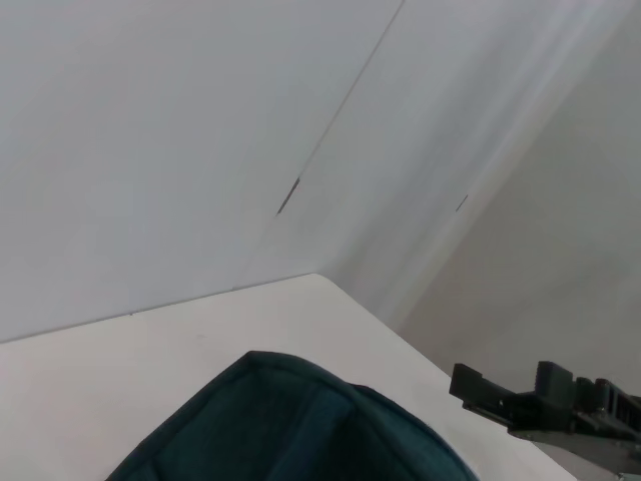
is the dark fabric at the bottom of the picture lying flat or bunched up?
it's bunched up into a raised hump.

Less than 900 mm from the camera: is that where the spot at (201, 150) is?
yes

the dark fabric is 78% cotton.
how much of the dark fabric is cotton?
78% cotton

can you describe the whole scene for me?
a dark green-blue piece of fabric sits at the bottom of the view, in front of a plain pale surface. behind it are light grey-white panels with a thin dark line running diagonally, and a black mechanical part pokes in from the lower right.

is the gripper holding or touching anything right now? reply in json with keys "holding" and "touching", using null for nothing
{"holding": null, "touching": null}

